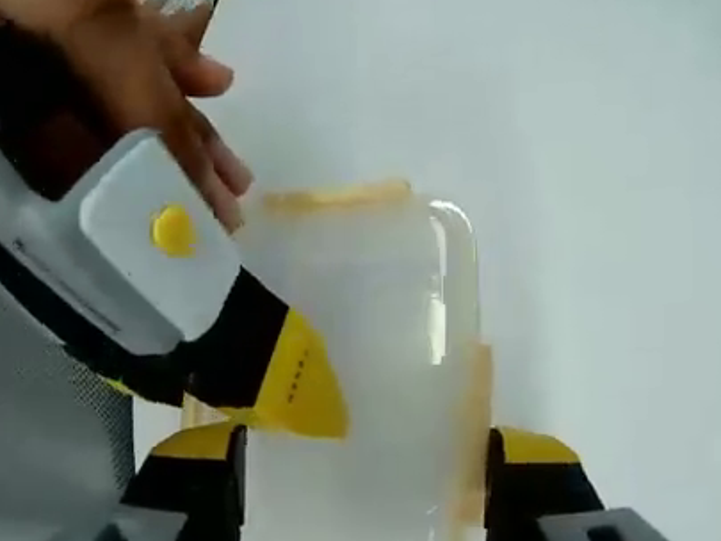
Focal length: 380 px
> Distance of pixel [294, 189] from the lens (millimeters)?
241 millimetres.
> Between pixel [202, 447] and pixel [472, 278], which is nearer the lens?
Pixel [202, 447].
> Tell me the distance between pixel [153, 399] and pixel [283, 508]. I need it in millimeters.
111 millimetres.
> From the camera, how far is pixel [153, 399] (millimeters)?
127 millimetres.
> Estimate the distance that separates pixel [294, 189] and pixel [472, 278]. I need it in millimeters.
127 millimetres.
